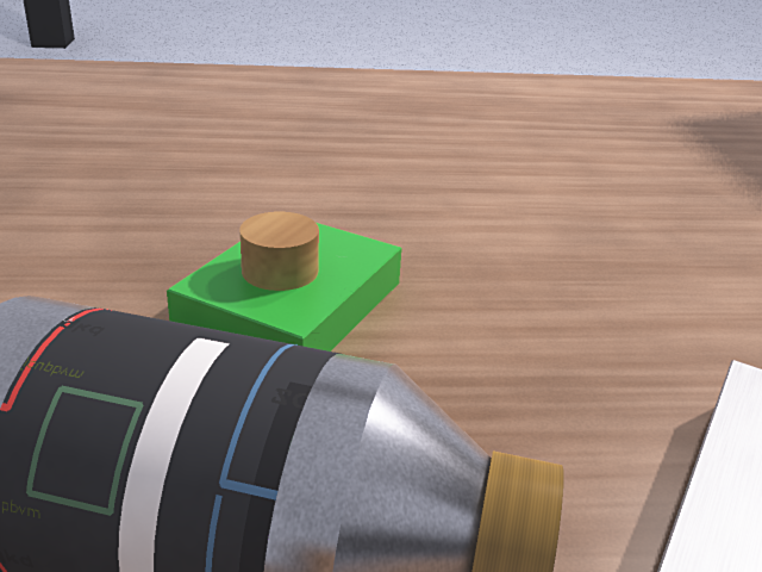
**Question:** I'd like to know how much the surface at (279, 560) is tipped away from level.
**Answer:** 64°

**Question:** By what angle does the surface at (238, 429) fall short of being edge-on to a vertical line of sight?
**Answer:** 66°

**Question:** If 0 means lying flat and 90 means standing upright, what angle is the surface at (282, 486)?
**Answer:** 44°

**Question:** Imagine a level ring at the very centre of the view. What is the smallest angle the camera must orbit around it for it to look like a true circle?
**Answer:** 59°

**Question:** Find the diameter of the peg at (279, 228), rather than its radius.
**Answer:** 2.4 centimeters

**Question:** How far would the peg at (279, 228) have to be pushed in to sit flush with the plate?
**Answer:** 1.5 centimeters

